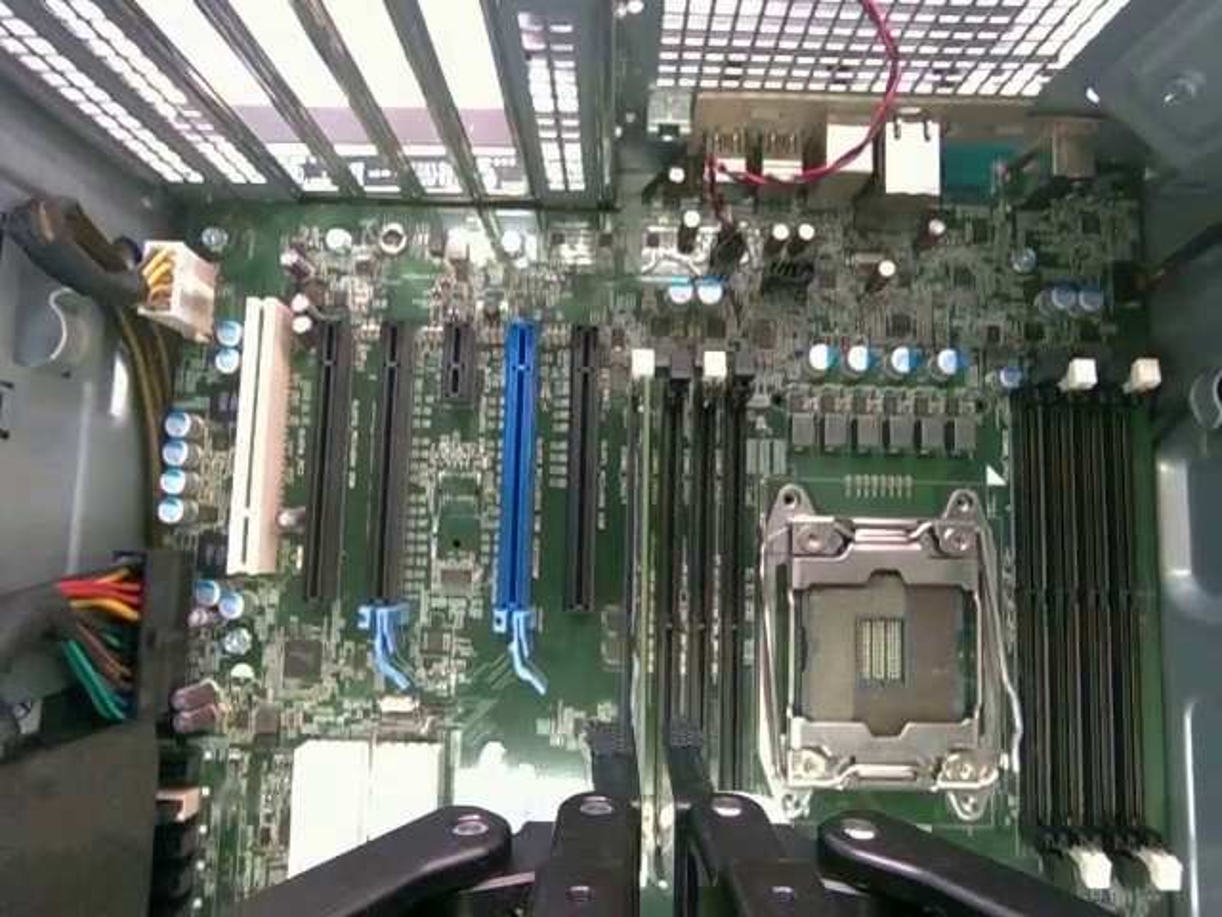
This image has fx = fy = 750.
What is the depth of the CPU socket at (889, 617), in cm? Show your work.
Actual span ≈ 8.4 cm
Opposite edges: (886, 788), (892, 520)
Span in the image = √((892 − 886)² + (788 − 520)²) = 268 px
Depth = focal length × actual span ÷ span in the image = 750 × 8.4 ÷ 268 = 23.5 cm
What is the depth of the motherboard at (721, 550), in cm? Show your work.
Actual span ≈ 31.0 cm
Opposite edges: (198, 559), (1152, 543)
Span in the image = √((1152 − 198)² + (559 − 543)²) = 954 px
Depth = focal length × actual span ÷ span in the image = 750 × 31.0 ÷ 954 = 24.4 cm
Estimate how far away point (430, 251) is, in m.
0.254
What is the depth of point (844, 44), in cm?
19.9
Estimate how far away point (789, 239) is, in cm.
25.1
